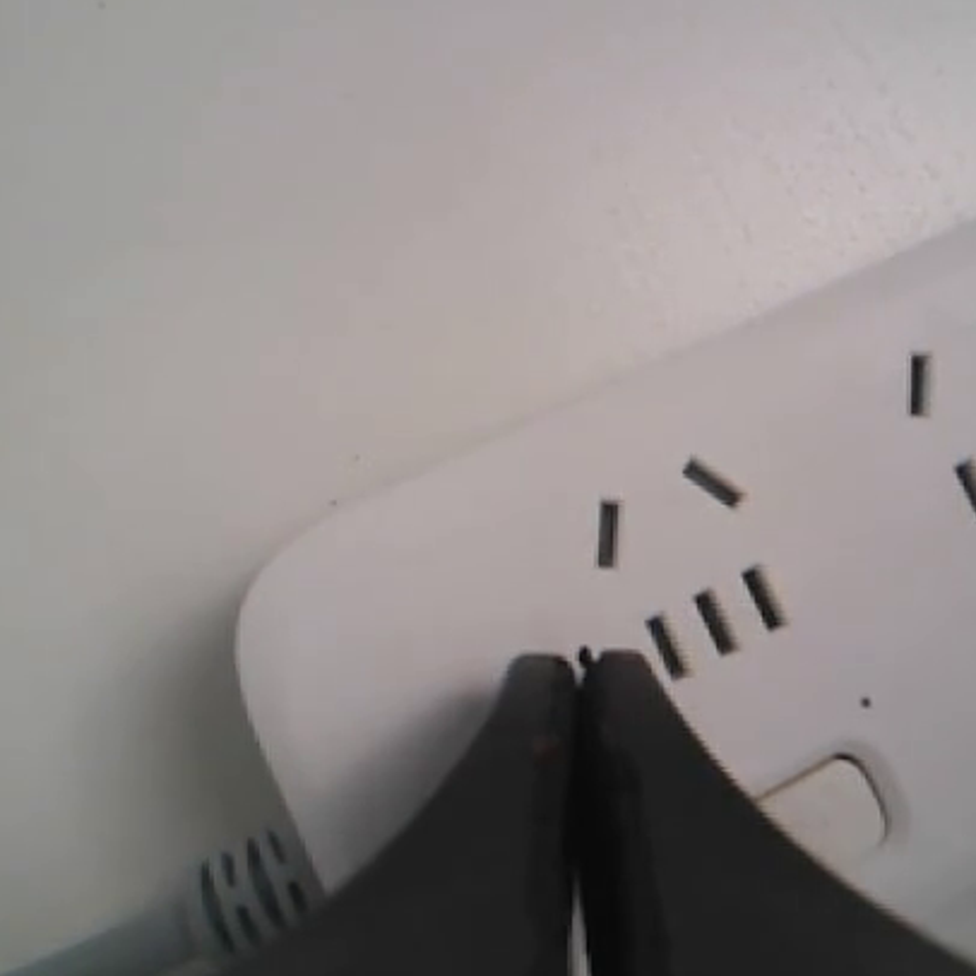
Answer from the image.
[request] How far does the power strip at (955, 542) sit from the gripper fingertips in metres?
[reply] 0.055
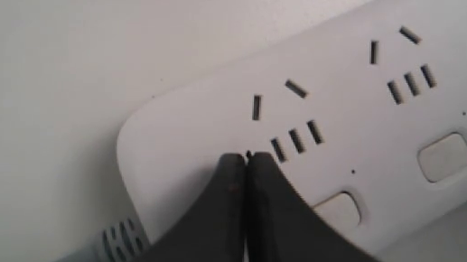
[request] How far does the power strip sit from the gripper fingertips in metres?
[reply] 0.047
